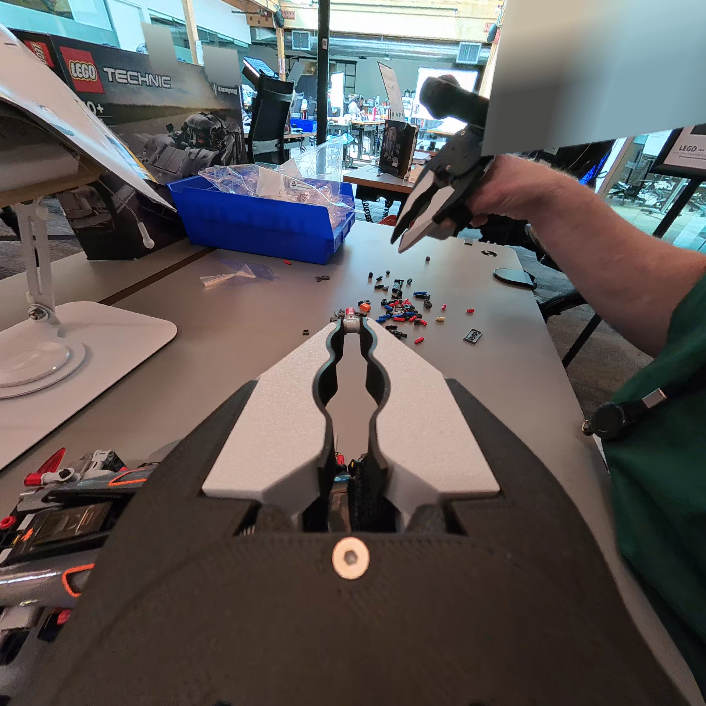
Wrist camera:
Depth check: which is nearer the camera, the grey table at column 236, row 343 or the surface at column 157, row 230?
the grey table at column 236, row 343
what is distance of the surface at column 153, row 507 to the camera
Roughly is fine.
6 cm
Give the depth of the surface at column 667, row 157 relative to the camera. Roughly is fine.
82 cm
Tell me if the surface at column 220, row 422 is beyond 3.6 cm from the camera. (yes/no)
yes
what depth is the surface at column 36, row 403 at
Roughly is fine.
26 cm
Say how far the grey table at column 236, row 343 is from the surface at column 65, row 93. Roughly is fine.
31 cm
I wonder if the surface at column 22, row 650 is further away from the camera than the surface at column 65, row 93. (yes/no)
no
